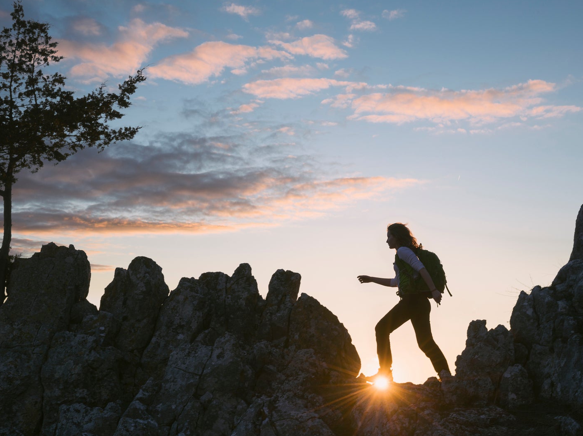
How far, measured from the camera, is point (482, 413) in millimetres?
15439

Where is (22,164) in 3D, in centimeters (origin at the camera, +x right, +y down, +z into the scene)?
(-1449, -289, 2789)

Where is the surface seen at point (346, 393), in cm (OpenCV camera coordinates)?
(188, 600, 1817)

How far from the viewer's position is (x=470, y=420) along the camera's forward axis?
15051mm

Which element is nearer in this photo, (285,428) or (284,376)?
(285,428)

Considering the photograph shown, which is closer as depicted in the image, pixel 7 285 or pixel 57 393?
pixel 57 393

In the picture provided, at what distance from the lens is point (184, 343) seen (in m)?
22.4

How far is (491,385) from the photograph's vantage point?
16.5 m

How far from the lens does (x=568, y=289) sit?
18232mm

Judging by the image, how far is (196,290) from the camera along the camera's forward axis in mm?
24444

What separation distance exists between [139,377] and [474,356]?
44.9ft

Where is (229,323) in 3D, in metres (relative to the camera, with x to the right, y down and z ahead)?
(-2.90, 4.91, 24.50)

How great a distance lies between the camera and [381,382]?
17301 mm

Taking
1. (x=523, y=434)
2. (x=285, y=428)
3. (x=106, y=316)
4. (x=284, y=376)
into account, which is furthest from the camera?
(x=106, y=316)

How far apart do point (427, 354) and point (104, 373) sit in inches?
517

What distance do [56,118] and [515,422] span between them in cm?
2521

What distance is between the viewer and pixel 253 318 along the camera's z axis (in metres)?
24.8

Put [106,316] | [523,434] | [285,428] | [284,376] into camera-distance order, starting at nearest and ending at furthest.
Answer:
[523,434] < [285,428] < [284,376] < [106,316]

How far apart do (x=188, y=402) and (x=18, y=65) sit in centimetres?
2011

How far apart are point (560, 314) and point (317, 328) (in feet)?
31.8

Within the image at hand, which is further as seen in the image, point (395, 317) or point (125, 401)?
point (125, 401)

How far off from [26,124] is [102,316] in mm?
11444

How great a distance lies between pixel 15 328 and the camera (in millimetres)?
23172
